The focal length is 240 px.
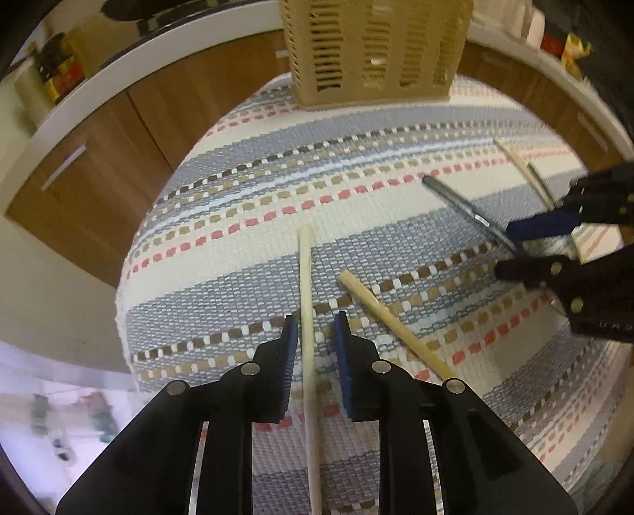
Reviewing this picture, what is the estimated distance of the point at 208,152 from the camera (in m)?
0.191

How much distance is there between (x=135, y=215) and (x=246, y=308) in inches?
17.96

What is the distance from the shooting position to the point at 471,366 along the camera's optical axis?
0.111 meters

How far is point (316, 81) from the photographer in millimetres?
175

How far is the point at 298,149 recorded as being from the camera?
18.1cm

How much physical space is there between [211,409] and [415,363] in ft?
0.339

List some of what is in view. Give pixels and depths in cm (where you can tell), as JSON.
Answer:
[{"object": "striped tablecloth", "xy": [238, 190], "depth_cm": 16.9}, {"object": "pale wooden chopstick", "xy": [307, 285], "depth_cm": 13.6}, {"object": "beige slotted basket", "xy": [377, 52]}]

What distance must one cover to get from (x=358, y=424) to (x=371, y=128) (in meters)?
0.221

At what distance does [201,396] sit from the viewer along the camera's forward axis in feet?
0.206

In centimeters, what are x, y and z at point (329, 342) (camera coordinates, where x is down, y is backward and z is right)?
(4.2, -12.5, 0.7)

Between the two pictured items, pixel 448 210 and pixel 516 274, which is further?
pixel 448 210

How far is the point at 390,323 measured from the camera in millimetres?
122

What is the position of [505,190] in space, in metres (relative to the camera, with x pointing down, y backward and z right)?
(-0.062, -0.156, 0.162)

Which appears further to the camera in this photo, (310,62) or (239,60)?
(239,60)

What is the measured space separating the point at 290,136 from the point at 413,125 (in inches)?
4.51

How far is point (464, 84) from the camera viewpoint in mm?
231

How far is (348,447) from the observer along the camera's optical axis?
101 mm

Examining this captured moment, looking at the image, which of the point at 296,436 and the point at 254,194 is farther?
the point at 254,194
